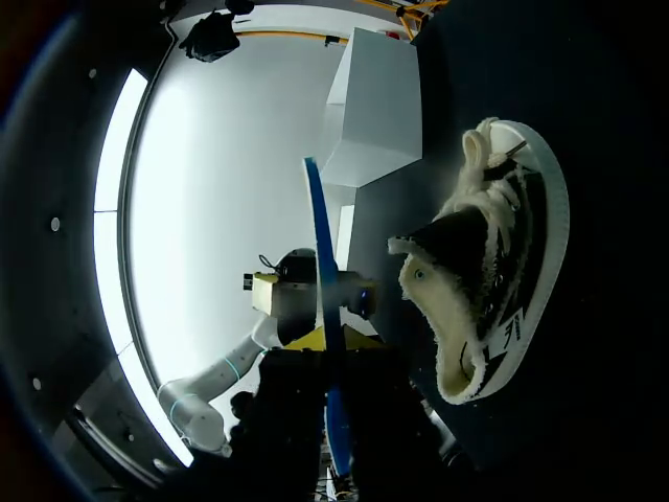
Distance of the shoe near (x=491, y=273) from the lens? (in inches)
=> Approx. 3.8 inches
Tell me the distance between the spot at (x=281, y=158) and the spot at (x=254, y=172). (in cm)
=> Approx. 21.9 centimetres
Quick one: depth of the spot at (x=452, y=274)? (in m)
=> Approx. 0.096 metres
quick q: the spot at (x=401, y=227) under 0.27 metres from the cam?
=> No
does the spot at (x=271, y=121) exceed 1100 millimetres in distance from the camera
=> Yes
